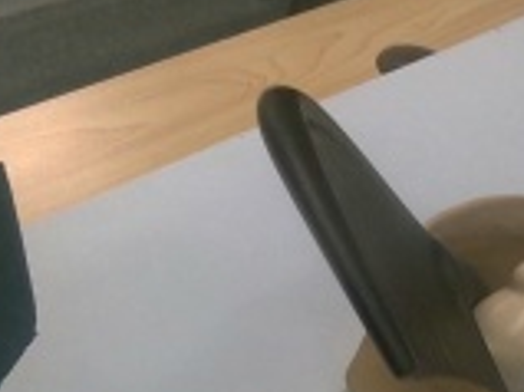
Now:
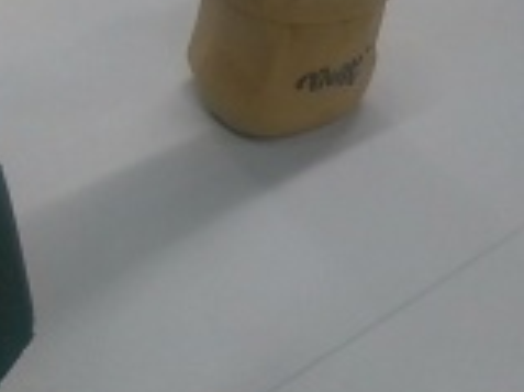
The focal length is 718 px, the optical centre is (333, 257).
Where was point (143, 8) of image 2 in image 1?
[276, 276]
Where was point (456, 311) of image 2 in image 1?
out of view
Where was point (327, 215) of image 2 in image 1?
out of view
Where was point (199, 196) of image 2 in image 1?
out of view
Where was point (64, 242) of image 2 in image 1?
out of view
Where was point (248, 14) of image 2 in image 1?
out of view
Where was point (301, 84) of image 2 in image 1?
out of view
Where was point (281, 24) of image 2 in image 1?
out of view
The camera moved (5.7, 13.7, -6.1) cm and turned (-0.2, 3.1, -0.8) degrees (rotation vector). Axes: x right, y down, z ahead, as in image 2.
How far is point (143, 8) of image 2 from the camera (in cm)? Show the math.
In image 1: (276, 276)
Lens distortion: small
Corrected for the turn = (276, 276) rotated by (0.2, -3.1, 0.8) degrees = (236, 273)
Disparity in y = 273 - 8 = 265 px
Pixels from centre = 273 - 257 = 16 px
Depth = (focal length × move down - pixels from centre × move ahead) / disparity = (718 × 13.7 - 16 × (-6.1)) / 265 = (9836.6 - (-97.6)) / 265 = 9934.2 / 265 = 37.5 cm
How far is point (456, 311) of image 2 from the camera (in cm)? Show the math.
In image 1: out of view, so can't triangulate
Depth ≈ 27.8 cm
